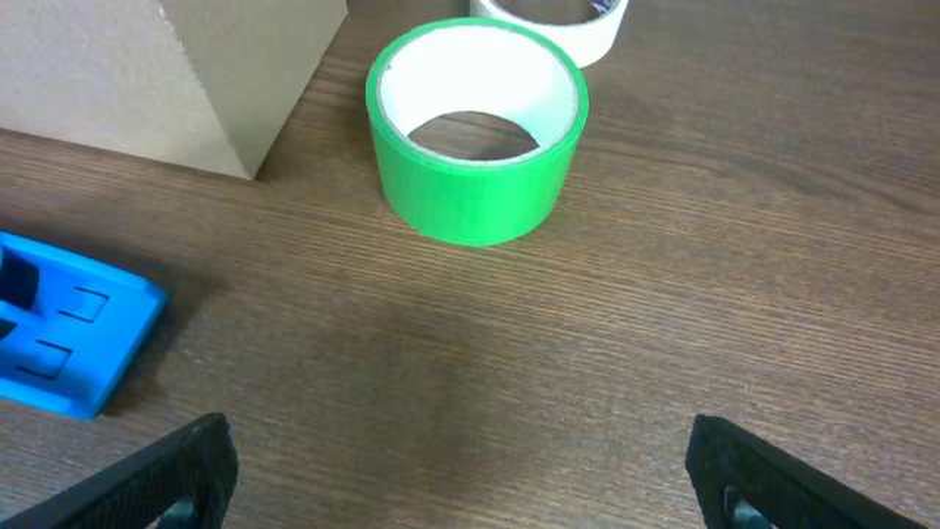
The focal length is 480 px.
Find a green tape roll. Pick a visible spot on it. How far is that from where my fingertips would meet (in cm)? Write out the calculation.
Where the fingertips would meet: pixel (464, 438), depth ~ 9.5 cm
Green tape roll: pixel (467, 65), depth ~ 22.5 cm
Ahead = object depth - fingertip depth = 22.5 - 9.5 = 13.0 cm
Right of the fingertips ~ 0.1 cm
Down from the fingertips ~ -12.8 cm
Distance = sqrt(ahead**2 + right**2 + down**2) = sqrt(13.0**2 + 0.1**2 + (-12.8)**2) = 18.2 cm
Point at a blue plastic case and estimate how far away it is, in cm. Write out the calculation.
Position in the image: (80, 307)
Edges: (40, 408), (85, 259)
Apparent span = sqrt((85 - 40)**2 + (408 - 259)**2) = 156 px
Real span ~ 5.4 cm
Depth = focal length * real span / apparent span = 480 * 5.4 / 156 = 16.6 cm
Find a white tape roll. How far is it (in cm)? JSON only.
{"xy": [585, 38], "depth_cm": 25.7}
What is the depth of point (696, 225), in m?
0.224
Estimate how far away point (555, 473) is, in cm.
17.1
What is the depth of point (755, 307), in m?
0.206
